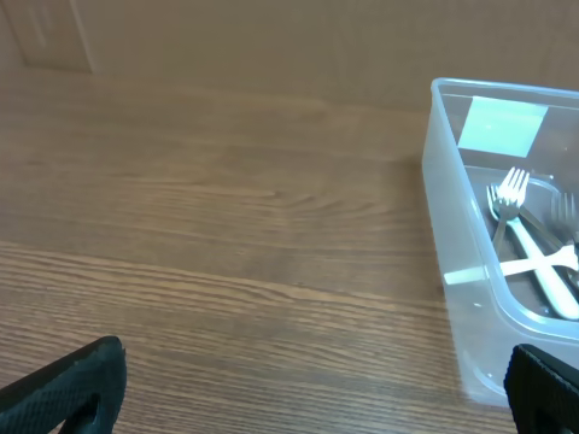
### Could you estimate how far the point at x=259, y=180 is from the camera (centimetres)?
43.0 centimetres

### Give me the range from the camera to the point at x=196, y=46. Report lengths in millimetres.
594 millimetres

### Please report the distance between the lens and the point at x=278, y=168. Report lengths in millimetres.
448 millimetres

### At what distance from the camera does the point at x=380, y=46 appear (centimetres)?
54.2 centimetres

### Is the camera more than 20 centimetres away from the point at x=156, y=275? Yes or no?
Yes

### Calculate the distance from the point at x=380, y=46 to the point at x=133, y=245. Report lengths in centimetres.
42.0 centimetres

